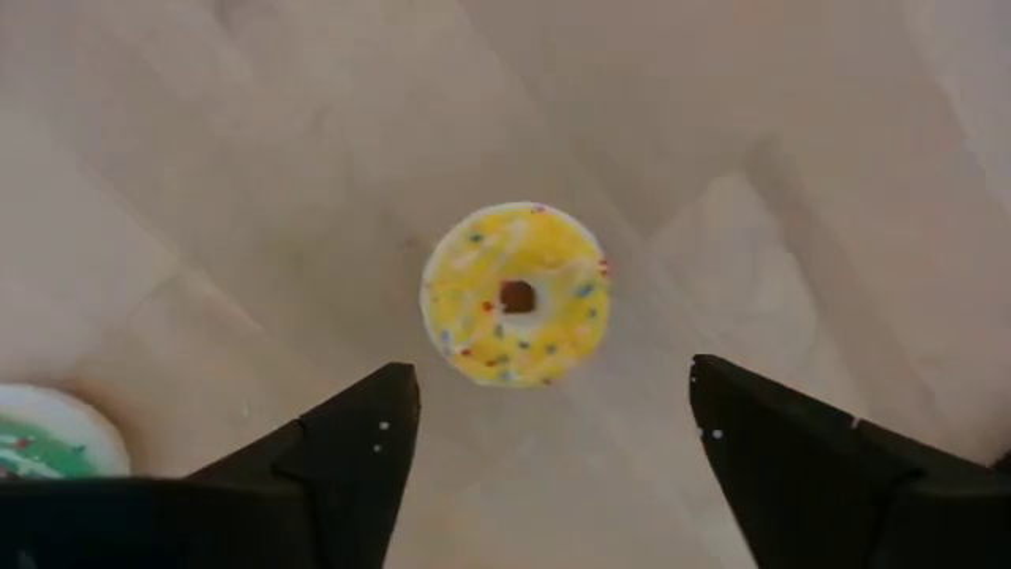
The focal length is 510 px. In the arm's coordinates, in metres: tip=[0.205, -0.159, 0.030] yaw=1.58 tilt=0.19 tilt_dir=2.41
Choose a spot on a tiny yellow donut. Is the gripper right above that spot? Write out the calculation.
Tiny yellow donut: at (517, 296)
Spot straight below the gripper: (538, 344)
Gap right in the picture ≈ -0.005 m
Gap up in the picture ≈ 0.012 m
Picture right, in the arm's axes = (cos(yaw), sin(yaw)) = (cos(1.58), sin(1.58)) = (-0.009, 1.000)
Picture up, in the arm's axes = (-sin(yaw), cos(yaw)) = (-1.000, -0.009)
Move = gap right × picture right + gap up × picture up = -0.005 × (-0.009, 1.000) + 0.012 × (-1.000, -0.009) = (-0.012, -0.005) m
Goal = tip + move = (0.205, -0.159) + (-0.012, -0.005) = (0.193, -0.164) m
Length of the move = √((-0.012)² + (-0.005)²) = 0.013 m
Lined up (within 0.02 m)? 0.013 < 0.02, so yes
